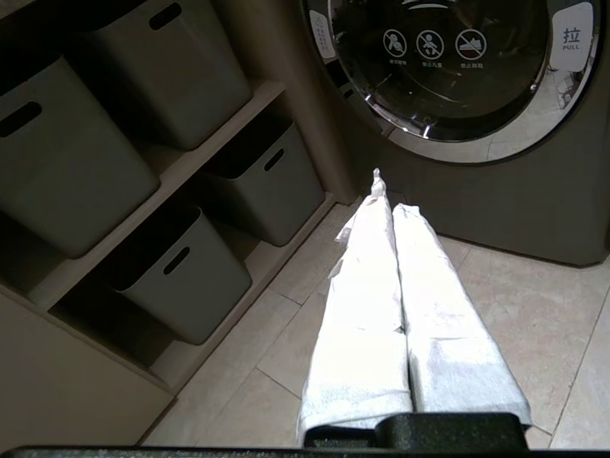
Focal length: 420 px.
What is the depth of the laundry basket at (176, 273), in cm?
100.0
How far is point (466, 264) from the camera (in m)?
1.111
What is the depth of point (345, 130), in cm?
107.1
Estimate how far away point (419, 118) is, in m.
0.886
